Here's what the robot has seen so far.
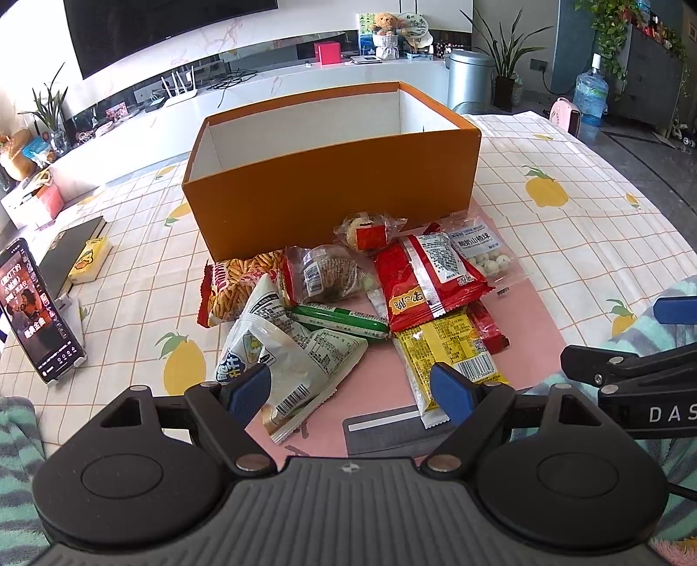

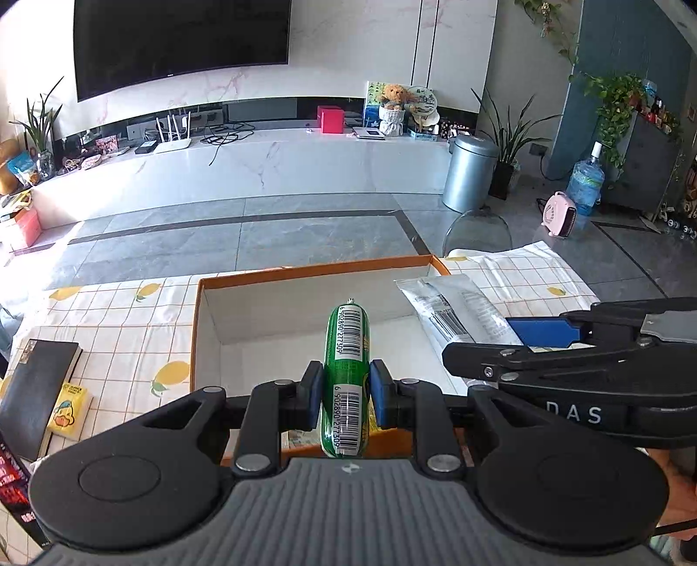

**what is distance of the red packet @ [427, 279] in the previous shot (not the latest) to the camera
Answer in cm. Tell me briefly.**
It's about 26.3 centimetres away.

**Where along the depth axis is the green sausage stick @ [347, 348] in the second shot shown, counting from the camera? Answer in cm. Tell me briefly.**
About 14.2 centimetres.

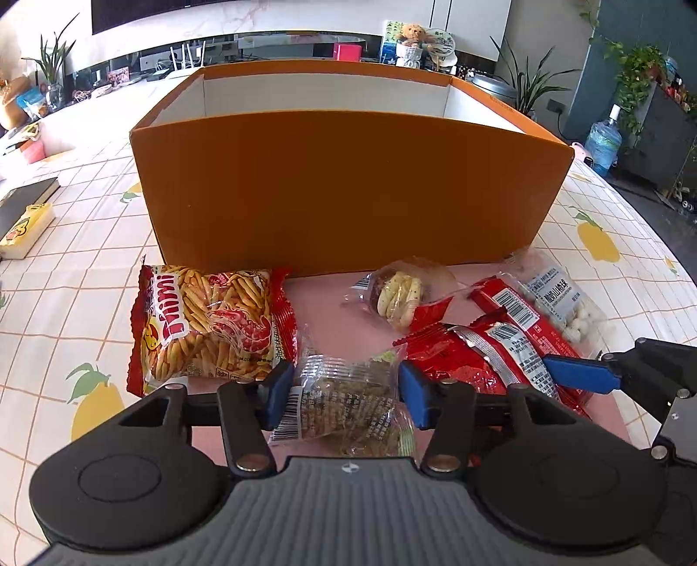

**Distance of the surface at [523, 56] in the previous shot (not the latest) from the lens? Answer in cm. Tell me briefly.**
Looks like 146.0 centimetres.

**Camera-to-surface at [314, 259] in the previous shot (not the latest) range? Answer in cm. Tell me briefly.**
Somewhere near 126.0 centimetres.

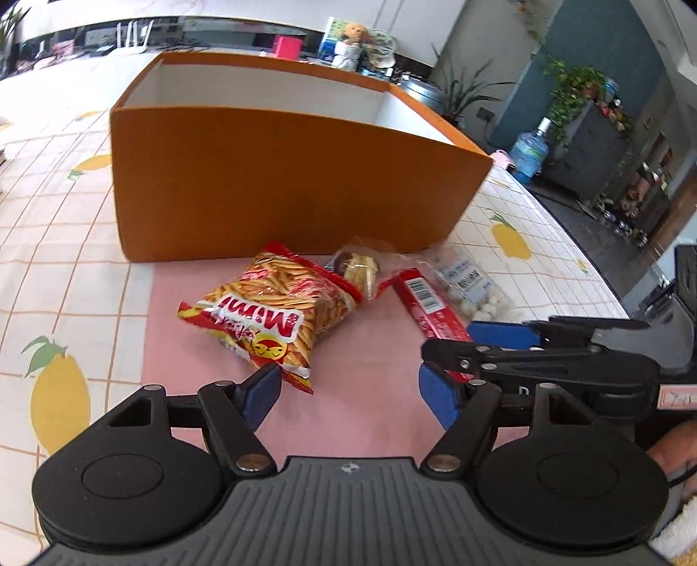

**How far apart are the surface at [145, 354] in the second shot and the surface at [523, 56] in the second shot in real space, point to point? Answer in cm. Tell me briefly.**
~238.3 centimetres

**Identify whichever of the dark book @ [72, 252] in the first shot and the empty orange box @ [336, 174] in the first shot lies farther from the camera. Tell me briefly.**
The dark book is the farther one.

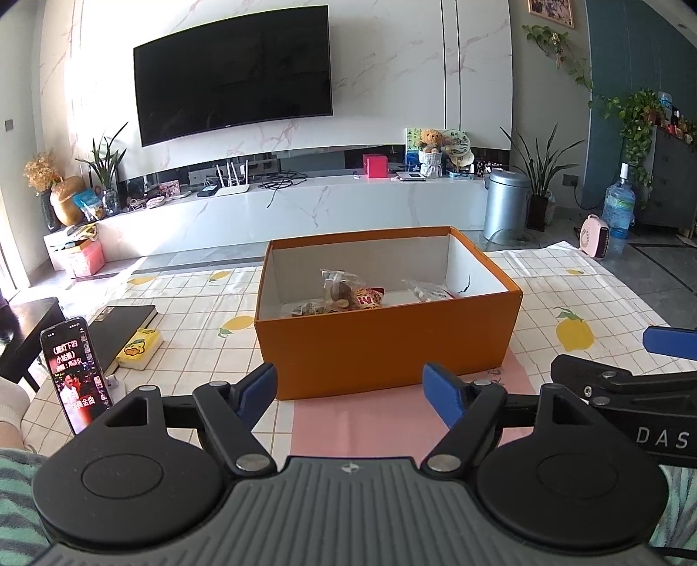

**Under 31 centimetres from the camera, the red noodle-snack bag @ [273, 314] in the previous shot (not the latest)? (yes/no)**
yes

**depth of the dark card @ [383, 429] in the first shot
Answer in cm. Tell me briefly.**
Roughly 22.4 centimetres.

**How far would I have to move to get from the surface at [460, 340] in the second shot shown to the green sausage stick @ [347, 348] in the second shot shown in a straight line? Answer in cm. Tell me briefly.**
Around 6.1 centimetres.

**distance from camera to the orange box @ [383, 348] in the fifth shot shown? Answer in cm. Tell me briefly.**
Depth: 33.4 centimetres.

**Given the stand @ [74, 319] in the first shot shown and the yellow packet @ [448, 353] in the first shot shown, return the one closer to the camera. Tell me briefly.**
The yellow packet is the nearer one.

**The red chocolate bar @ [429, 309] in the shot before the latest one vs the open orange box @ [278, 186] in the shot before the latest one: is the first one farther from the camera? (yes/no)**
yes

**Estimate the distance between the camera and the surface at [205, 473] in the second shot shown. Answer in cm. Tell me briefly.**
Its depth is about 5.3 centimetres.

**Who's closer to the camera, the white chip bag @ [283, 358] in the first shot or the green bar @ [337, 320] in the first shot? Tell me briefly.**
That would be the white chip bag.

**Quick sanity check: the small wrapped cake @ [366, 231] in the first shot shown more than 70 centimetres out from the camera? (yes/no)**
no

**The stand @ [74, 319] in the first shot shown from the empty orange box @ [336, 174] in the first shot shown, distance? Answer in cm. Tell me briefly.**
Around 36.8 centimetres, point to point.

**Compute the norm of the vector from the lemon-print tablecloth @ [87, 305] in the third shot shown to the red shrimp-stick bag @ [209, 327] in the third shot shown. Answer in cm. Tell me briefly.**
Around 13.7 centimetres, point to point.

